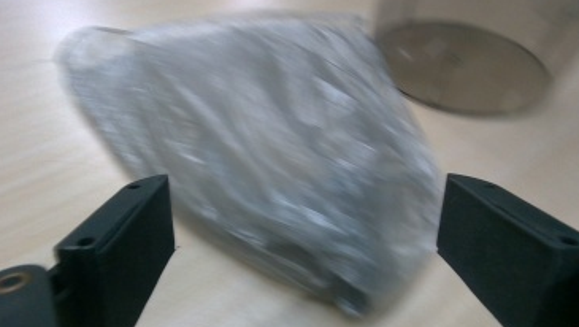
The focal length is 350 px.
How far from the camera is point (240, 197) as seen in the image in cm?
19.7

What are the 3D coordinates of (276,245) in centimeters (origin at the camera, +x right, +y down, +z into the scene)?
(-0.7, 4.2, 17.6)

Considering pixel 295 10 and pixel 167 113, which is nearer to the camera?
pixel 167 113

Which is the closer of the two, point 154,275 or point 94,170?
point 154,275

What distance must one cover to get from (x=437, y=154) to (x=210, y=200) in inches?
5.87

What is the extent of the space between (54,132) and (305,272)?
0.634 ft

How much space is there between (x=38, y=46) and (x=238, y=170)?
0.807 ft

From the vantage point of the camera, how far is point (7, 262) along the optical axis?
0.16 meters

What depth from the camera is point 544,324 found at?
0.217 feet

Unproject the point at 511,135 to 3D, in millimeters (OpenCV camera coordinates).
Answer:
(157, -20, 247)

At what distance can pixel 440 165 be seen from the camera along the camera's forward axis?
0.22 metres

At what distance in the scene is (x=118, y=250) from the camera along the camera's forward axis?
0.223 ft

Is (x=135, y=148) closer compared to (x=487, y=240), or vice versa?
(x=487, y=240)

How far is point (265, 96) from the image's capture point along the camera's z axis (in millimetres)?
262

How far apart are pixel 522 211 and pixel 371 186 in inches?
5.11

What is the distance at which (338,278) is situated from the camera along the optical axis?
0.540ft

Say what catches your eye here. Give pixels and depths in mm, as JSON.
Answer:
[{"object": "bag", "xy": [260, 161], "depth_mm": 218}]

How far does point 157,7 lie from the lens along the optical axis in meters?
0.38
